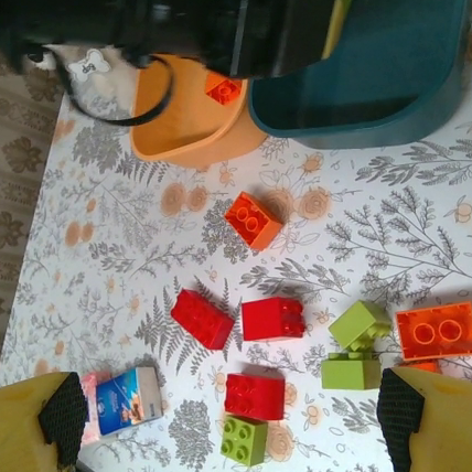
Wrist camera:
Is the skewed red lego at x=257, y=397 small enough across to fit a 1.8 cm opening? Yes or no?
No
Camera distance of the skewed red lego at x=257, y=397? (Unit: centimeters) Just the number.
34.8
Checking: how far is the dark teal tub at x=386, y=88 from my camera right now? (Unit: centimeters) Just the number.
35.3
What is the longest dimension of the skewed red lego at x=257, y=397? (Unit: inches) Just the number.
1.9
